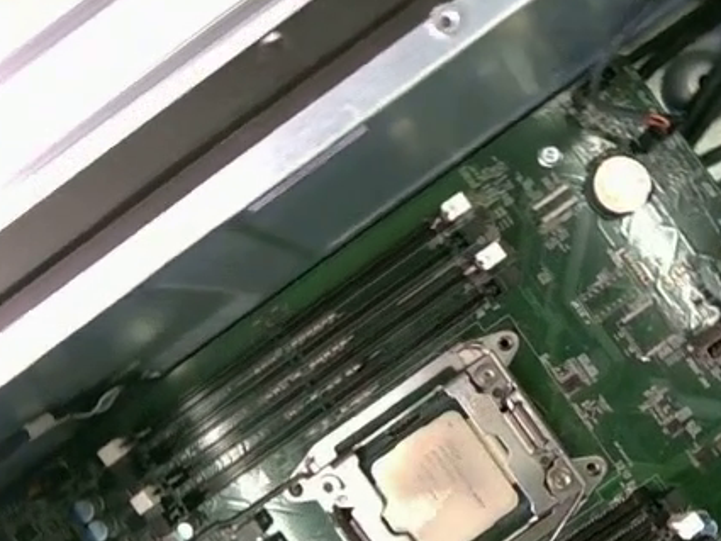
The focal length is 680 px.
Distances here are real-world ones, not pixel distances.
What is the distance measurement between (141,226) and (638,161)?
19.5 centimetres

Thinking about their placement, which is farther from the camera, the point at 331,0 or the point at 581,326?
the point at 581,326

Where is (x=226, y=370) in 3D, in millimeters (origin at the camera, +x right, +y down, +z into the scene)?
(-49, 37, 249)

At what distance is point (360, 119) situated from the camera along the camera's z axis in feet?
0.324

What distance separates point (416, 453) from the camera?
0.234 m

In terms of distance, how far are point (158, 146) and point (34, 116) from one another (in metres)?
0.219

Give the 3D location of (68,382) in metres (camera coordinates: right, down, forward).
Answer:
(-0.081, 0.031, 0.191)

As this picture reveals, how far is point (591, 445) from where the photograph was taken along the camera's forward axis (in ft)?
0.776

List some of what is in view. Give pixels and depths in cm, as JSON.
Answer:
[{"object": "cpu", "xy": [448, 485], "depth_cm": 23.2}]

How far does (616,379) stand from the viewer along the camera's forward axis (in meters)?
0.237

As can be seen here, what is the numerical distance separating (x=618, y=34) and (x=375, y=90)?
0.516ft

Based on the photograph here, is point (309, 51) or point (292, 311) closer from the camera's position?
point (309, 51)

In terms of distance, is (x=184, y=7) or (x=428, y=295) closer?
(x=428, y=295)

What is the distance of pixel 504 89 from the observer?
0.633 feet

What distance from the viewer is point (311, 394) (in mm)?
245

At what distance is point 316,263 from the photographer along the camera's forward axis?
251 millimetres

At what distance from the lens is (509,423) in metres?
0.233

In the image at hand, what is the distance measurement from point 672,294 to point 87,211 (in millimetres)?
205
